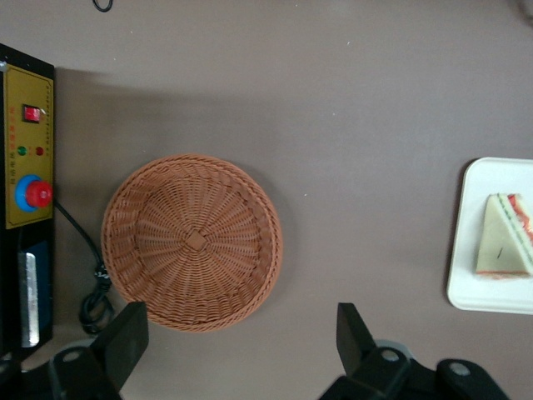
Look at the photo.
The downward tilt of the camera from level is 83 deg.
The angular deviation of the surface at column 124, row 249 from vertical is 33 deg.
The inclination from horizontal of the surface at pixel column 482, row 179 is 1 deg.
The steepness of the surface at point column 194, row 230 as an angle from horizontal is 3 deg.
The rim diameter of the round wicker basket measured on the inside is 11 in.
